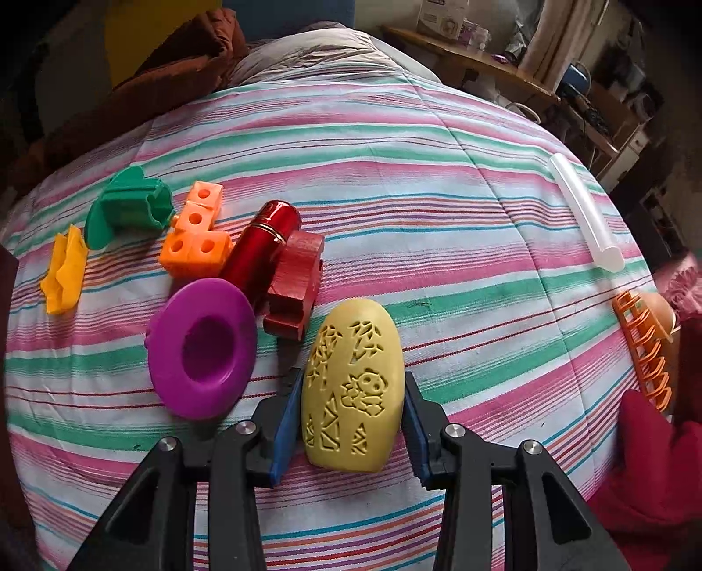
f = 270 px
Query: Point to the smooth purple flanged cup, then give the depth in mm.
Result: (202, 352), 93 millimeters
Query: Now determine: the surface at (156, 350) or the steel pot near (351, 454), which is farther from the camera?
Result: not in this picture
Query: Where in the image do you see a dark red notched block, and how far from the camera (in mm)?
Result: (294, 290), 104 millimeters
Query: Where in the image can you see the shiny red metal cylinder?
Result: (268, 246)
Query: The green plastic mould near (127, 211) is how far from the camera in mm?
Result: 123
